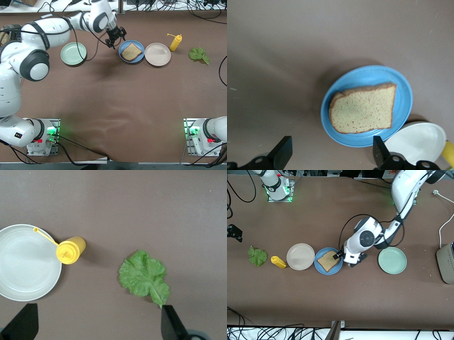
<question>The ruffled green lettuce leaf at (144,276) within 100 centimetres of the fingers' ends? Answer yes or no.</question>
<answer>yes</answer>
